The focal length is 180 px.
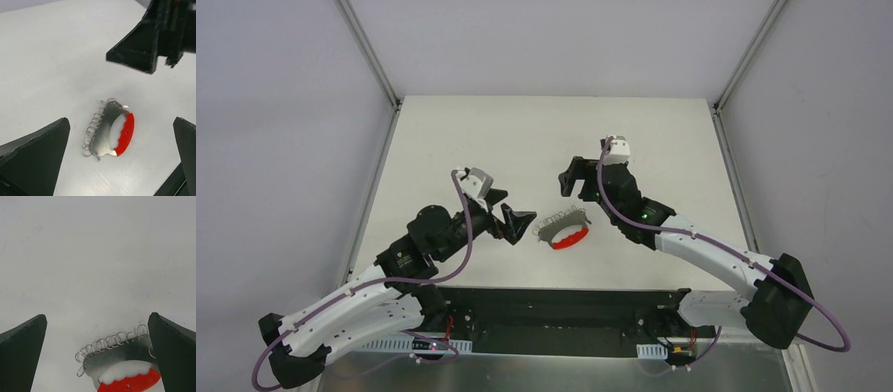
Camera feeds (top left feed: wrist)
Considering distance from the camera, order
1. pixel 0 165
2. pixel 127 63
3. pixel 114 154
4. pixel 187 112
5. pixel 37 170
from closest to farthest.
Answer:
pixel 0 165 < pixel 37 170 < pixel 127 63 < pixel 114 154 < pixel 187 112

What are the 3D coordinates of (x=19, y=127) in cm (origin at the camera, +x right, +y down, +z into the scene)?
(-17.0, 6.4, 41.4)

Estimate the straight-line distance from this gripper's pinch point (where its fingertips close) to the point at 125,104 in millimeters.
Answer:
330

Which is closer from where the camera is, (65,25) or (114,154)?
(114,154)

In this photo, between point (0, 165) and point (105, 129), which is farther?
point (105, 129)

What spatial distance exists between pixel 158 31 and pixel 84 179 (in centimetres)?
30.9

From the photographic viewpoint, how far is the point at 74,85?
0.492 meters

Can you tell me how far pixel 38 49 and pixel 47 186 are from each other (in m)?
0.505

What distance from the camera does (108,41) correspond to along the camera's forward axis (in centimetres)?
61.2

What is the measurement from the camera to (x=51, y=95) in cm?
46.7

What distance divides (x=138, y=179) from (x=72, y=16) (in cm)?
58.7

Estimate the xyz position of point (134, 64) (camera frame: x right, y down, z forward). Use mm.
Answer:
(49, -44, 230)

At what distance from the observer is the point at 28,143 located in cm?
9.3

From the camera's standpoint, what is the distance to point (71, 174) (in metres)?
0.366

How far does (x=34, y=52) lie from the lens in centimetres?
54.3

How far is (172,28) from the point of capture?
8.20 inches

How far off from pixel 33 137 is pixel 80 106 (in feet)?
1.160

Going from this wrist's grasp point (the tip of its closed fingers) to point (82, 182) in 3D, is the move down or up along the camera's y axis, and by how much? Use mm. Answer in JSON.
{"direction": "down", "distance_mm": 150}

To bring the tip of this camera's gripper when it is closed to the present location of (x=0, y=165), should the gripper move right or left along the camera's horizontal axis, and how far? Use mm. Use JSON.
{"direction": "left", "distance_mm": 57}

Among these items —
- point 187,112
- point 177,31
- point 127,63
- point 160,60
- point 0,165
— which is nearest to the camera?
point 0,165

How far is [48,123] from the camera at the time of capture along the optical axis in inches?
16.69

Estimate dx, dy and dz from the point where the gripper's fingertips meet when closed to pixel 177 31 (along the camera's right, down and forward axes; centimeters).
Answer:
(7.6, -10.2, 5.8)

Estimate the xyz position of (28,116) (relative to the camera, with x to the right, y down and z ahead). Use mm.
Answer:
(-156, 42, 430)

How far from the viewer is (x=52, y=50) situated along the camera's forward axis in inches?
21.95

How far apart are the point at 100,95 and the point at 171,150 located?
0.228 metres

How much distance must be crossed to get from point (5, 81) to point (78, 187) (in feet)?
1.027

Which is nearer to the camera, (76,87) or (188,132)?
(188,132)
